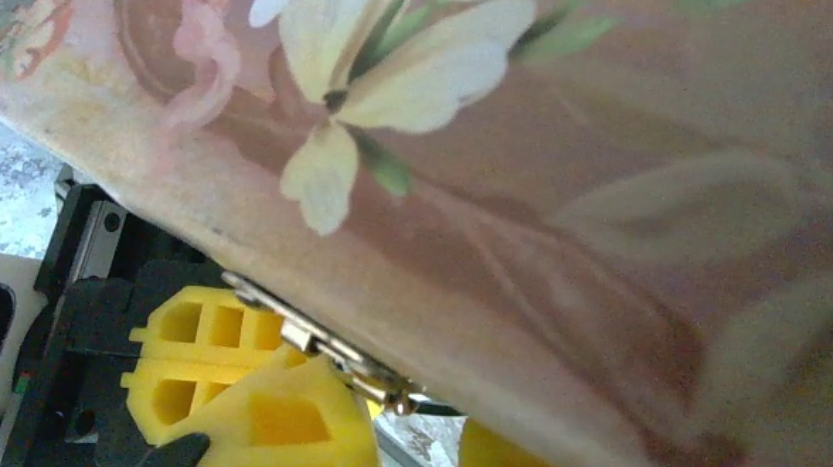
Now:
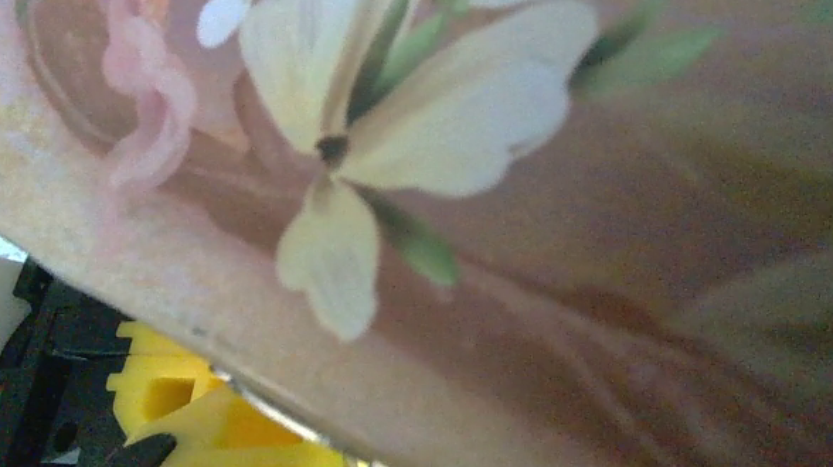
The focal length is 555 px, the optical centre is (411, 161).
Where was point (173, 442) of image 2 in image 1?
on the gripper
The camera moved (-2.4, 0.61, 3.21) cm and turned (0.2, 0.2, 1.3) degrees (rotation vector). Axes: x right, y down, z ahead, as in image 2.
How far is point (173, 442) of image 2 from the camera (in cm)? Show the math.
Same point in image 1: it moves with the camera, so can't triangulate
Depth: about 6.2 cm
